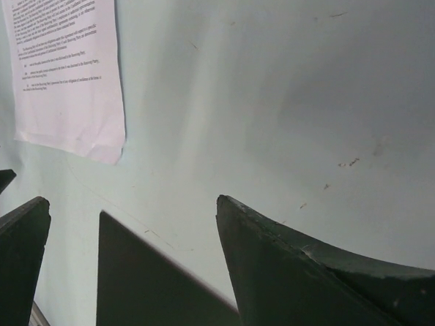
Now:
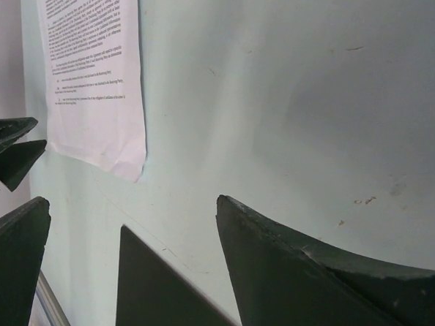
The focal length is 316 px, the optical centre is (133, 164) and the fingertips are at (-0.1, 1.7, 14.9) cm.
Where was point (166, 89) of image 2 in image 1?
[146, 67]
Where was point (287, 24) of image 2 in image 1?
out of view
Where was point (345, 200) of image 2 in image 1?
[329, 165]
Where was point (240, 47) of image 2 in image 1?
[222, 19]
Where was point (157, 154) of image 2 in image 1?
[138, 135]
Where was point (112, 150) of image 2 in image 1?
[88, 135]
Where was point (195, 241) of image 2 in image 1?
[179, 220]
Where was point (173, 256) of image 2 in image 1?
[157, 237]
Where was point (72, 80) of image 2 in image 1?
[41, 64]
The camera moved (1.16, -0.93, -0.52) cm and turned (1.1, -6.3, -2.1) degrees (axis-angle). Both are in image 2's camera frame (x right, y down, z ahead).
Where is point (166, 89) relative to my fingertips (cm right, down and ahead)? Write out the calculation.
Same point in image 1: (146, 67)
Lens distortion: small
Without the rotation = (146, 67) rotated by (-1.1, 6.3, 2.1) degrees = (184, 74)
Shift in x = 184 - 166 = 18 px
Pixels from centre = 184 - 133 = 51 px
Depth = (focal length * move right - pixels from centre * move ahead) / shift = (316 * 1.16 - 51 * (-0.52)) / 18 = (366.56 - (-26.52)) / 18 = 393.08 / 18 = 21.8 cm
Right of the camera = (x - centre x) * depth / focal length = (166 - 133) * 21.8 / 316 = 2.3 cm
Down from the camera = (y - centre y) * depth / focal length = (89 - 164) * 21.8 / 316 = -5.2 cm
From the fingertips = (right, down, depth) - fingertips = (2.3, -5.2, 21.8) - (-0.1, 1.7, 14.9) = (2.4, -6.9, 6.9) cm
Would closing now pinch that exact spot? no
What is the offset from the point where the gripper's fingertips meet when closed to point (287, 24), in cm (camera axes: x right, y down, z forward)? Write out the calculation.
Same point in image 1: out of view, so can't triangulate
Depth by eye: about 14.4 cm
Right of the camera = (x - centre x) * depth / focal length = (287 - 133) * 14.4 / 316 = 7.0 cm
Down from the camera = (y - centre y) * depth / focal length = (24 - 164) * 14.4 / 316 = -6.4 cm
From the fingertips = (right, down, depth) - fingertips = (7.0, -6.4, 14.4) - (-0.1, 1.7, 14.9) = (7.1, -8.1, -0.5) cm
Would closing now pinch that exact spot? no
